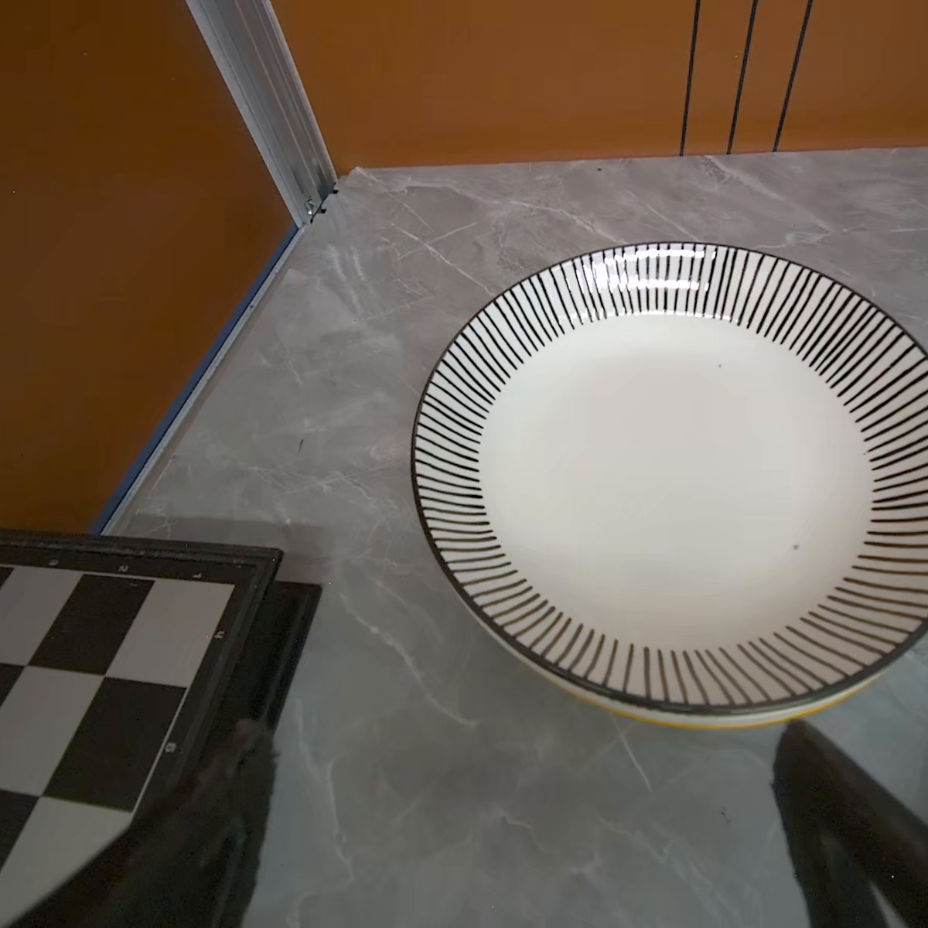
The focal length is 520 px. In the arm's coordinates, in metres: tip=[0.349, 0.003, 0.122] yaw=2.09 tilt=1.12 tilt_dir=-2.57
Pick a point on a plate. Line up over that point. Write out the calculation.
Plate: pixel (697, 469)
Spot straight below the gripper: (561, 810)
Error right in the picture ≈ 0.063 m
Error up in the picture ≈ 0.112 m
Picture right, in the arm's axes = (cos(yaw), sin(yaw)) = (cos(2.09), sin(2.09)) = (-0.496, 0.868)
Picture up, in the arm's axes = (-sin(yaw), cos(yaw)) = (-0.868, -0.496)
Move = error right × picture right + error up × picture up = 0.063 × (-0.496, 0.868) + 0.112 × (-0.868, -0.496) = (-0.128, -0.001) m
New position = tip + move = (0.349, 0.003) + (-0.128, -0.001) = (0.221, 0.002) m
Distance to move = √((-0.128)² + (-0.001)²) = 0.128 m
Lined up to begin with (within 0.02 m)? 0.128 ≥ 0.02, so no
